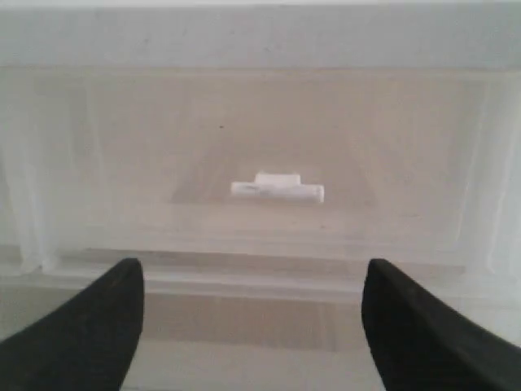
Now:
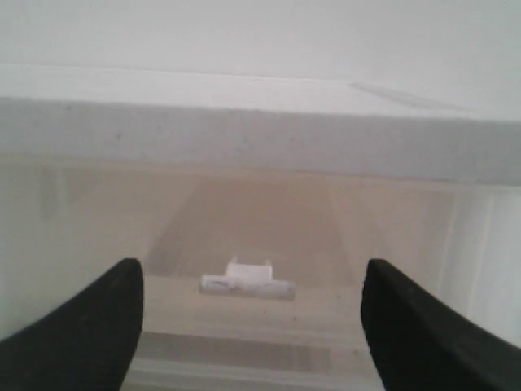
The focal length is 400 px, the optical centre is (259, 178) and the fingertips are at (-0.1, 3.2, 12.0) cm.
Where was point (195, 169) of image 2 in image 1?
[223, 73]
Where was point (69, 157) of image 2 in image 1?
[99, 67]
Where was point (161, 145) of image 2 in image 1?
[189, 48]
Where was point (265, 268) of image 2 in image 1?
[293, 176]
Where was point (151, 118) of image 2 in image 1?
[178, 20]
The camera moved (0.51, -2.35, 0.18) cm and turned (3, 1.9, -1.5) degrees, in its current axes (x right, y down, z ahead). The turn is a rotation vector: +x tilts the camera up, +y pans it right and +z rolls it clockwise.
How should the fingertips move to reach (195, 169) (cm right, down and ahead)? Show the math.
In image 1: (223, 73)
Lens distortion: small
Corrected for the turn = (223, 73) rotated by (-3, -1.9, 1.5) degrees = (213, 94)
Disparity in y = 94 - 169 = -75 px
Pixels from centre = 94 - 178 = -84 px
Depth = (focal length · move down - pixels from centre · move ahead) / disparity = (400 · (-2.35) - (-84) · 0.18) / (-75) = (-940 - (-15.12)) / (-75) = -924.88 / (-75) = 12.3 cm
Right of the camera = (x - centre x) · depth / focal length = (195 - 259) · 12.3 / 400 = -2.0 cm
Down from the camera = (y - centre y) · depth / focal length = (169 - 178) · 12.3 / 400 = -0.3 cm
From the fingertips = (right, down, depth) - fingertips = (-2.0, -0.3, 12.3) - (-0.1, 3.2, 12.0) = (-1.9, -3.5, 0.3) cm
Between the fingers? no
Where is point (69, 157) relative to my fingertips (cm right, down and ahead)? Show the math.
In image 1: (99, 67)
Lens distortion: small
Corrected for the turn = (99, 67) rotated by (-3, -1.9, 1.5) degrees = (88, 84)
Disparity in y = 84 - 157 = -73 px
Pixels from centre = 84 - 178 = -94 px
Depth = (focal length · move down - pixels from centre · move ahead) / disparity = (400 · (-2.35) - (-94) · 0.18) / (-73) = (-940 - (-16.92)) / (-73) = -923.08 / (-73) = 12.6 cm
Right of the camera = (x - centre x) · depth / focal length = (69 - 259) · 12.6 / 400 = -6.0 cm
Down from the camera = (y - centre y) · depth / focal length = (157 - 178) · 12.6 / 400 = -0.7 cm
From the fingertips = (right, down, depth) - fingertips = (-6.0, -0.7, 12.6) - (-0.1, 3.2, 12.0) = (-5.9, -3.9, 0.6) cm
Between the fingers? no
